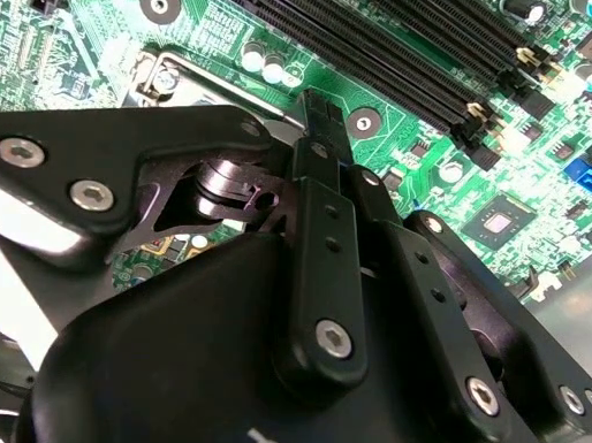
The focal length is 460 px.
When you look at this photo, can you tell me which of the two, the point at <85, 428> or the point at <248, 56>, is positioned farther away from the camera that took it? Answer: point at <248, 56>
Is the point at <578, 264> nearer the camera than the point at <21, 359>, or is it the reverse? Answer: point at <21, 359>
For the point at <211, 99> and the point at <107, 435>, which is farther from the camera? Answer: point at <211, 99>
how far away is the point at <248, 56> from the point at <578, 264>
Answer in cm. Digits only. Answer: 16.5
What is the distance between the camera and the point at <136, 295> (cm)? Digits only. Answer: 6.9
